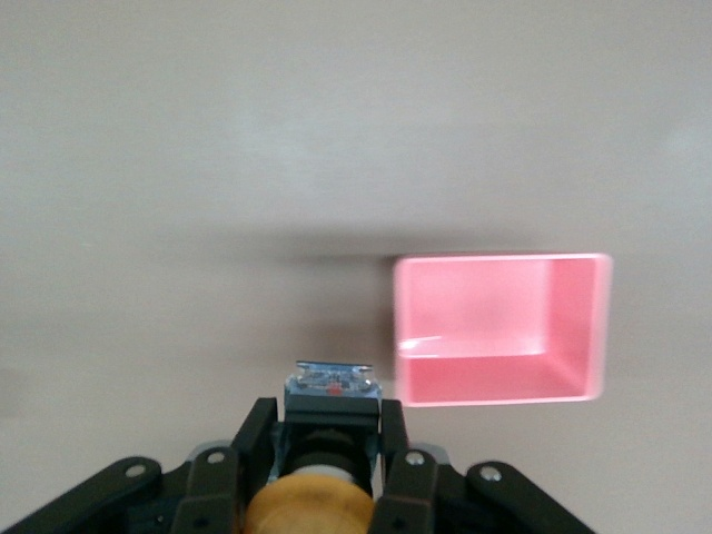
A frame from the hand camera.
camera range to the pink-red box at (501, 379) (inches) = 13.4
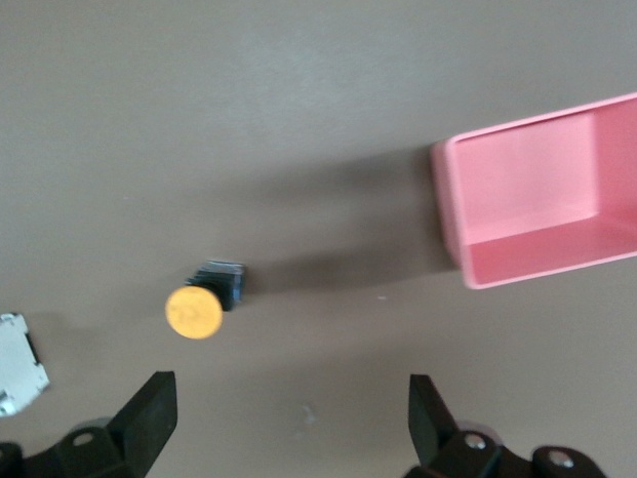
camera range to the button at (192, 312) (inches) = 11.0
